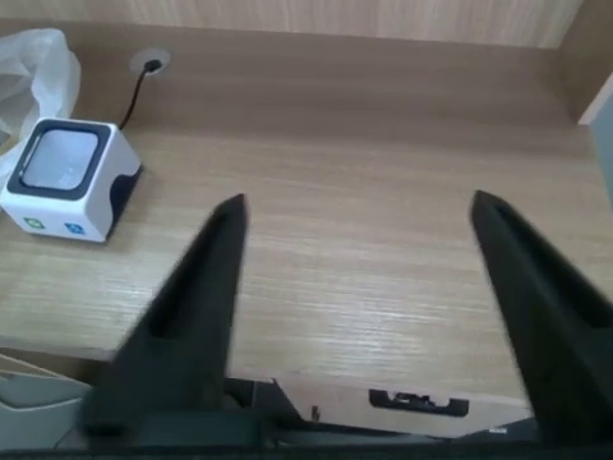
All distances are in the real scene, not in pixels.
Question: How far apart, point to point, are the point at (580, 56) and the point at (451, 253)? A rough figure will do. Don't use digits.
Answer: Thirty-two centimetres

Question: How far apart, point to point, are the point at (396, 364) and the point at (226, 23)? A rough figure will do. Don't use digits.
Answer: Fifty-three centimetres

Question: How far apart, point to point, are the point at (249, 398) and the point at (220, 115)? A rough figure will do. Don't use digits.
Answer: Seventy-five centimetres

